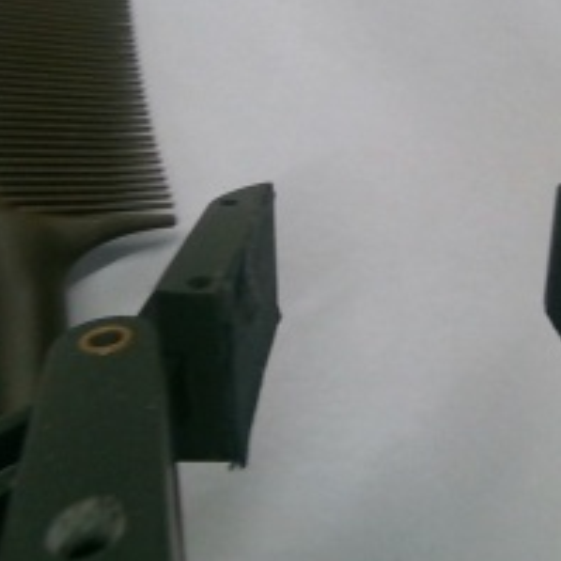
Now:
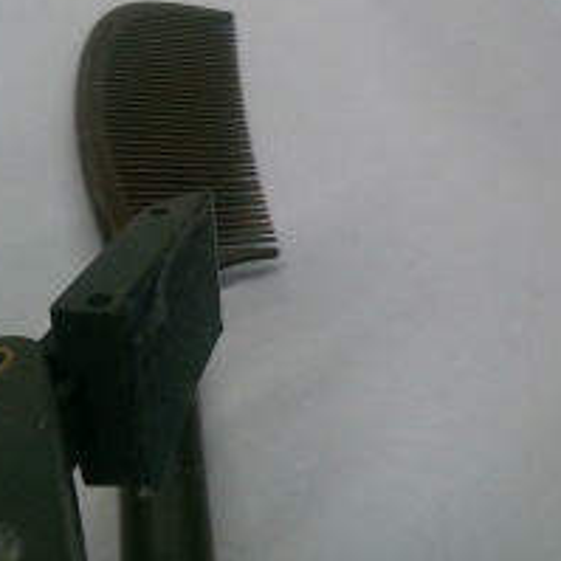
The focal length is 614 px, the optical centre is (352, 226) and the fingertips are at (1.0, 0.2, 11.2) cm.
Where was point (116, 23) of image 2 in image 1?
out of view
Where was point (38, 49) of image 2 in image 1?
out of view
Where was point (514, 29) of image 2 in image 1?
out of view
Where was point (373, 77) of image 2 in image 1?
[286, 20]
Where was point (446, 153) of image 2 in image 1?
[368, 108]
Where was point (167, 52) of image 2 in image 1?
out of view
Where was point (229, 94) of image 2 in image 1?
[119, 34]
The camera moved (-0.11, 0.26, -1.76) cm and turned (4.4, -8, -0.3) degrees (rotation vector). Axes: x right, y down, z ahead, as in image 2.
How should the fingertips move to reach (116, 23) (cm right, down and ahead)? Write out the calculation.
In image 1: out of view, so can't triangulate
Depth ≈ 20.7 cm
Right of the camera = (x - centre x) · depth / focal length = (116 - 352) · 20.7 / 614 = -8.0 cm
Down from the camera = (y - centre y) · depth / focal length = (23 - 226) · 20.7 / 614 = -6.8 cm
From the fingertips = (right, down, depth) - fingertips = (-8.0, -6.8, 20.7) - (1.0, 0.2, 11.2) = (-9.0, -7.0, 9.5) cm
Would closing now pinch that exact spot? no
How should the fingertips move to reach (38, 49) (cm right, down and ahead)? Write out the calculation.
In image 1: out of view, so can't triangulate
Depth ≈ 19.7 cm
Right of the camera = (x - centre x) · depth / focal length = (38 - 352) · 19.7 / 614 = -10.1 cm
Down from the camera = (y - centre y) · depth / focal length = (49 - 226) · 19.7 / 614 = -5.7 cm
From the fingertips = (right, down, depth) - fingertips = (-10.1, -5.7, 19.7) - (1.0, 0.2, 11.2) = (-11.1, -5.9, 8.5) cm
Would closing now pinch that exact spot? no
